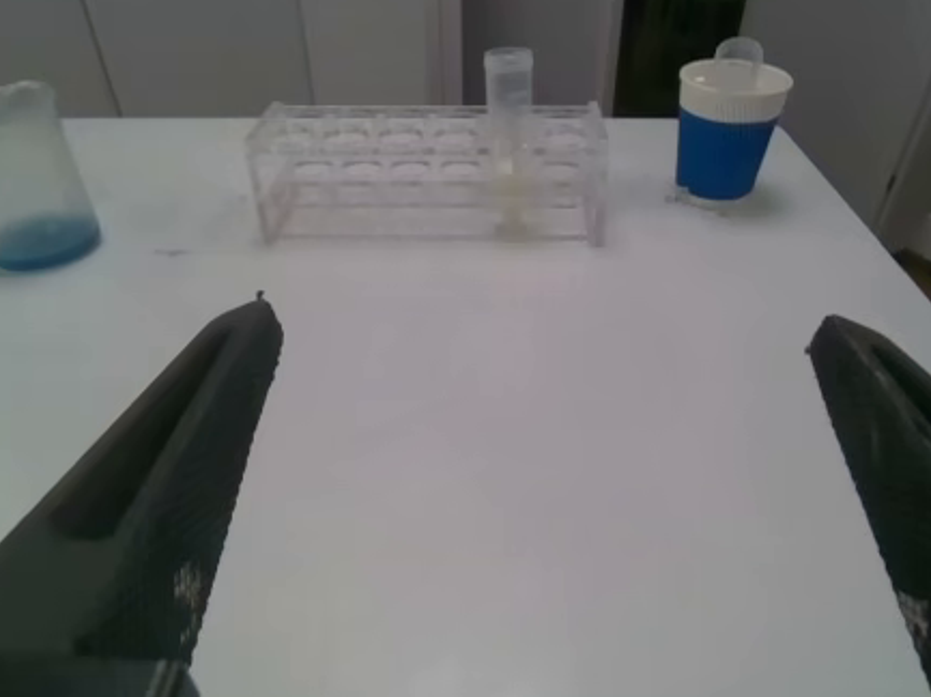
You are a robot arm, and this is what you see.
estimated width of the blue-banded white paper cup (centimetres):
7
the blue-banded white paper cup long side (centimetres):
11
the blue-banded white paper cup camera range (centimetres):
49
